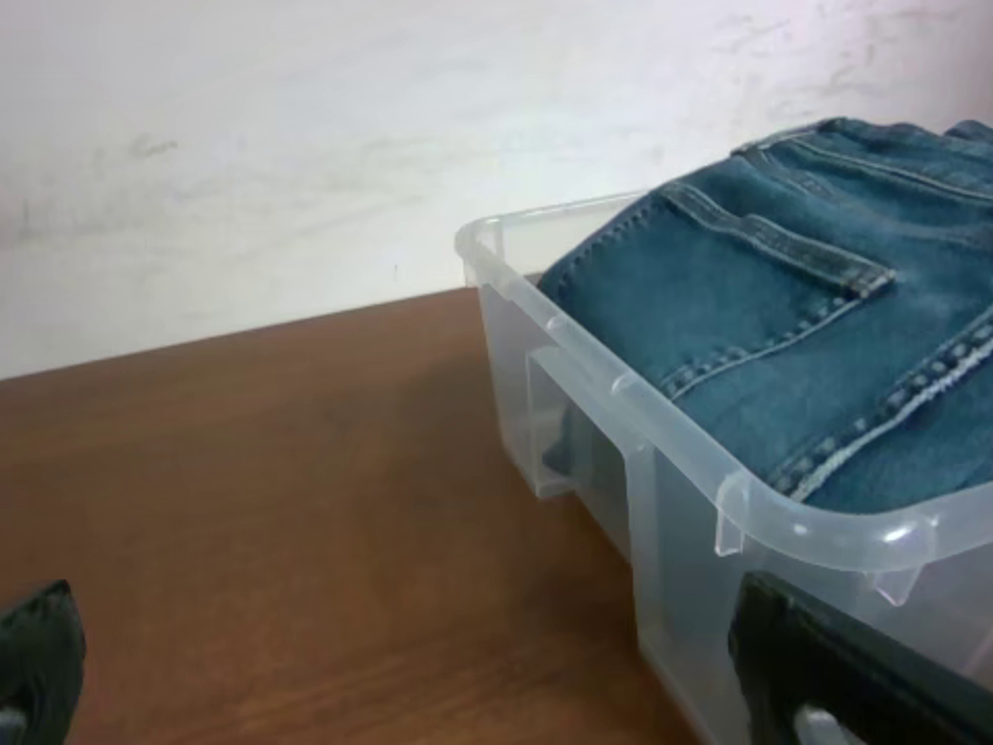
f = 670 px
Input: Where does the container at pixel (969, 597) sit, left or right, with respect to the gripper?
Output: right
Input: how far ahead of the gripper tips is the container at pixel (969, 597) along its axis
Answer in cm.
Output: 7.3 centimeters
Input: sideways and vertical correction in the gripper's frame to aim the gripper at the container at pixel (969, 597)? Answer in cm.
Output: 16.0 centimeters to the right / 6.9 centimeters down
